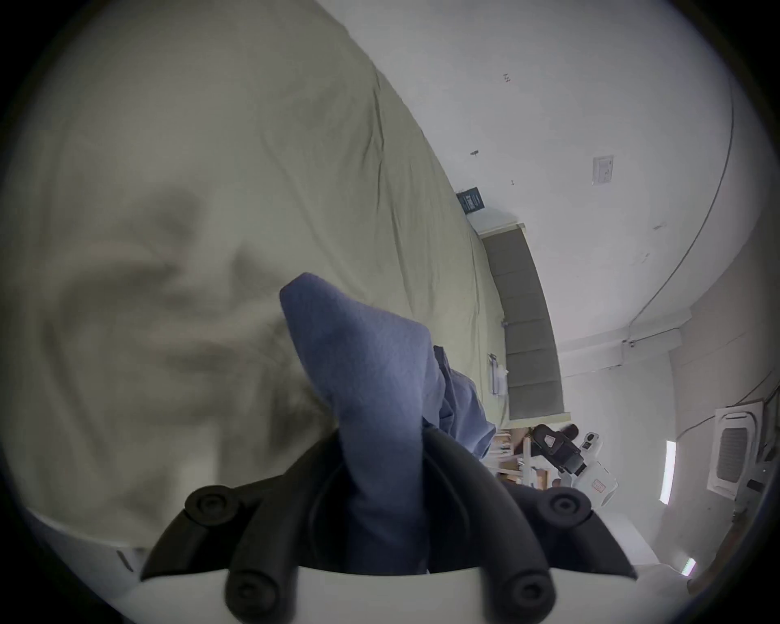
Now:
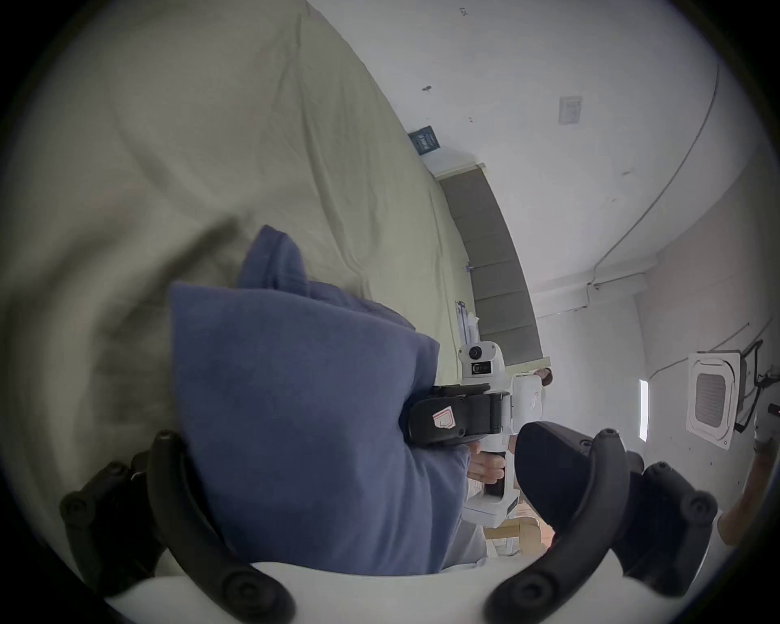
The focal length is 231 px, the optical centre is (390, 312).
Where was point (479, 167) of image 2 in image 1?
[519, 227]
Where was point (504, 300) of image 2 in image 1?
[532, 354]
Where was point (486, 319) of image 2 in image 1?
[515, 372]
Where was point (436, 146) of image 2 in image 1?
[481, 206]
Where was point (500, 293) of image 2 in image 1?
[529, 349]
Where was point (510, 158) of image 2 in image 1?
[549, 218]
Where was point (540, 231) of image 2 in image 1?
[577, 288]
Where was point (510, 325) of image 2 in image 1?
[535, 379]
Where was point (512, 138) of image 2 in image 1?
[550, 200]
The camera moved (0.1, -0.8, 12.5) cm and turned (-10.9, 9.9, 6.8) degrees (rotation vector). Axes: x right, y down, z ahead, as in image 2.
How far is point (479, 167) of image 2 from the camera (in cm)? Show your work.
Same point in image 1: (519, 227)
Lens distortion: too large to triangulate
Estimated depth: about 114.9 cm
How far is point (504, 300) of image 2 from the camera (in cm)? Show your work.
Same point in image 1: (532, 354)
Lens distortion: too large to triangulate
Estimated depth: about 98.9 cm
